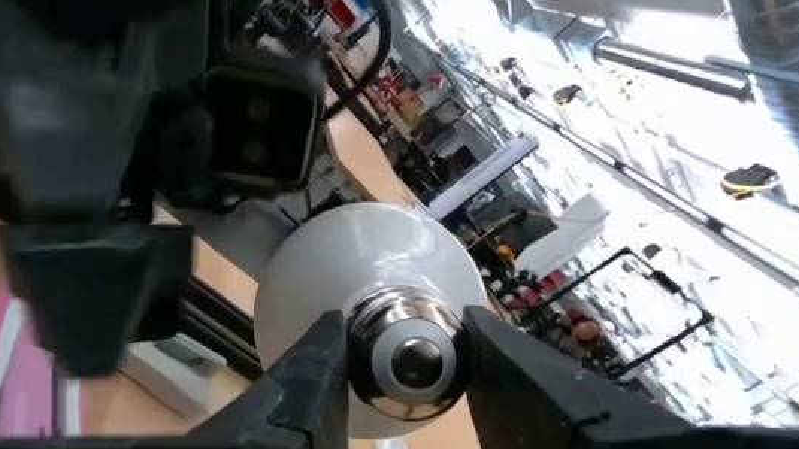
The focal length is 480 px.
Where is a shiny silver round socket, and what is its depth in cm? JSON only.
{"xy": [406, 331], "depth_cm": 9.4}
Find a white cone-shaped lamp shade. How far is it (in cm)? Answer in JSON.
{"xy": [371, 246], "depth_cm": 12.6}
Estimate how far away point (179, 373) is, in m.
0.407
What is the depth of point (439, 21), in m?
4.621
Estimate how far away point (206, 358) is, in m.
0.435
